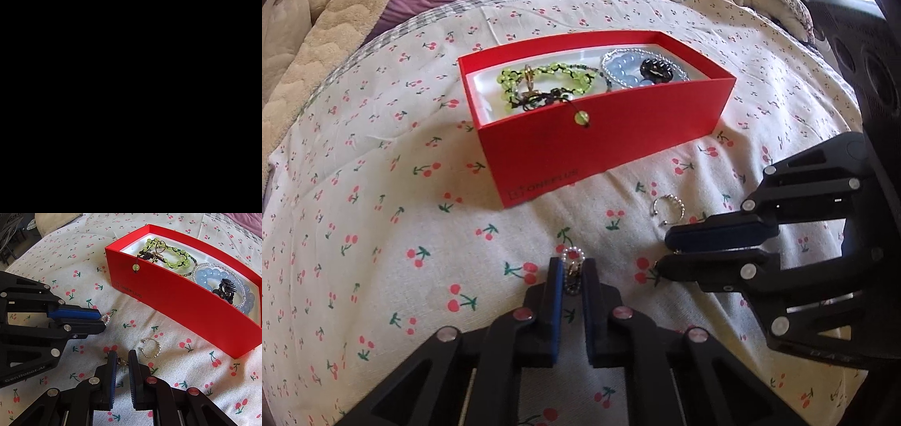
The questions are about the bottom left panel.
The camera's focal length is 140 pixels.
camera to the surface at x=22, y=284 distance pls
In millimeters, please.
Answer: about 107 millimeters
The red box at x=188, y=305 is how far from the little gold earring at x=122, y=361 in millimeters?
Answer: about 77 millimeters
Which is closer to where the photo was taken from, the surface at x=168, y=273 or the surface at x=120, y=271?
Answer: the surface at x=168, y=273
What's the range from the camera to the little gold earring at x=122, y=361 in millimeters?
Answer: about 119 millimeters
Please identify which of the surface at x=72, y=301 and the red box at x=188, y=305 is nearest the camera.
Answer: the red box at x=188, y=305
